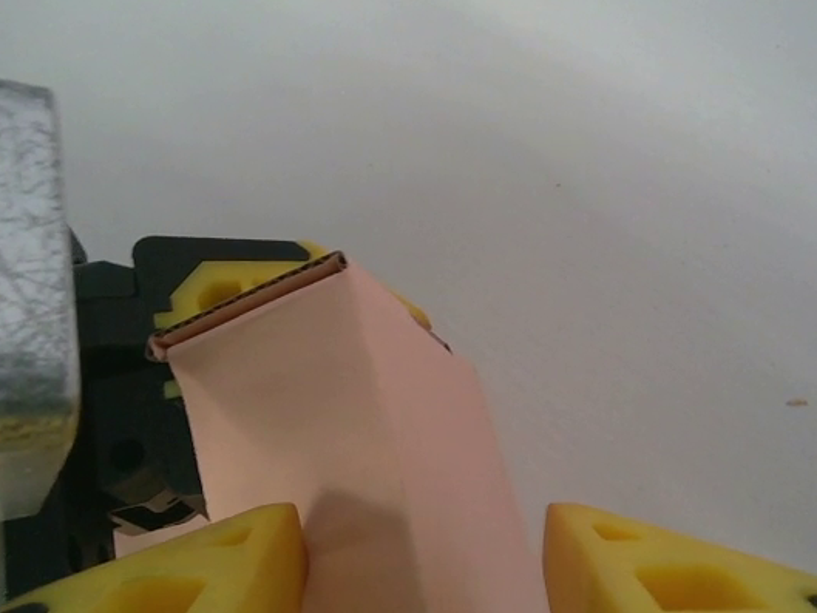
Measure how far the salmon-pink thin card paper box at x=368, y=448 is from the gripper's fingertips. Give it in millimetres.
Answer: 17mm.
